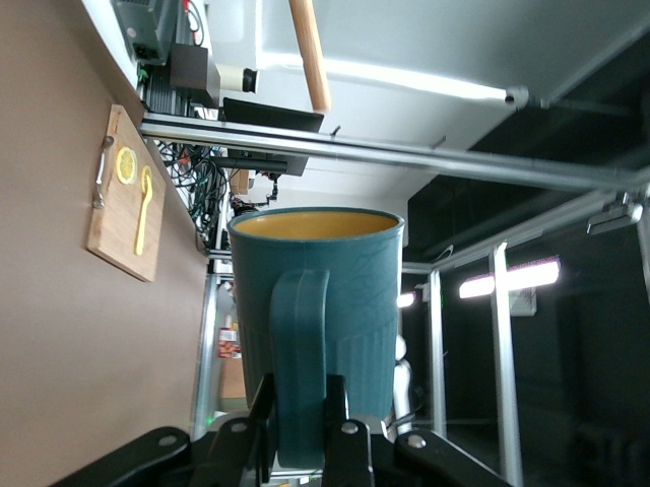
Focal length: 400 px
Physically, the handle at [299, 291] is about 6.7 cm in length.
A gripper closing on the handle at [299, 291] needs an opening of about 1.6 cm.
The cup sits 13.0 cm from the camera.
